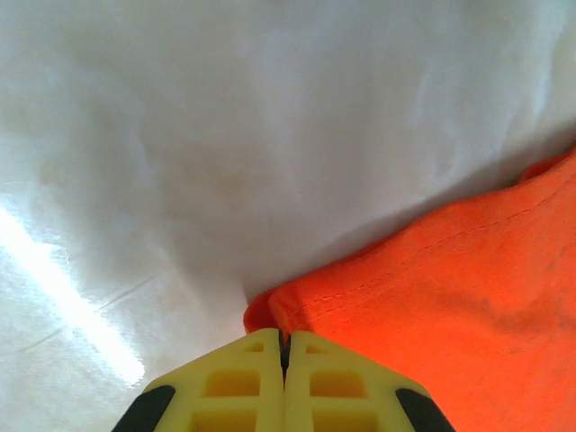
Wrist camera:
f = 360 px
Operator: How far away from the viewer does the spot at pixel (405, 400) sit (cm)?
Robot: 6.0
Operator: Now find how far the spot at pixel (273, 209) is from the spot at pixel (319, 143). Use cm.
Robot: 2.2
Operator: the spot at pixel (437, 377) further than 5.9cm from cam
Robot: Yep
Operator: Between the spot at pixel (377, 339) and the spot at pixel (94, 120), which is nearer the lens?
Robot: spot at pixel (94, 120)
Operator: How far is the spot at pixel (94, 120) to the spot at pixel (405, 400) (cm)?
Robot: 8.3
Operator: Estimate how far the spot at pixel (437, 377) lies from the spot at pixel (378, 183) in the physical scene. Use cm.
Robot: 8.0
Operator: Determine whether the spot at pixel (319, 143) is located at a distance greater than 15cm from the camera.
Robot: Nope
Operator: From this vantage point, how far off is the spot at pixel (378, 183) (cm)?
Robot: 10.7
